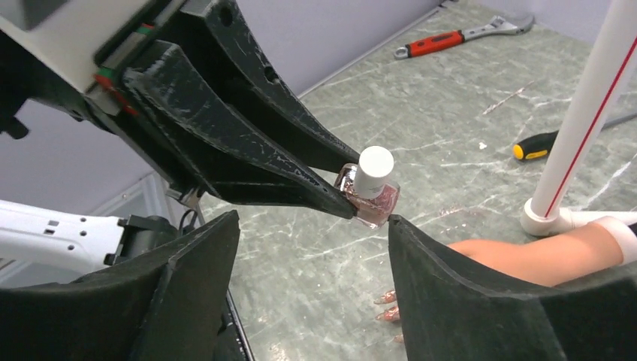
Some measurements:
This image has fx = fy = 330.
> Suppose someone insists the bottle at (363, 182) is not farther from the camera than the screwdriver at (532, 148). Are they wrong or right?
right
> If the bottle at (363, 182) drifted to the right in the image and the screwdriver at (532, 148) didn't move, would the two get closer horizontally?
yes
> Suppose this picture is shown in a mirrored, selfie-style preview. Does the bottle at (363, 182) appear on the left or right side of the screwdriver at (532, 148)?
right
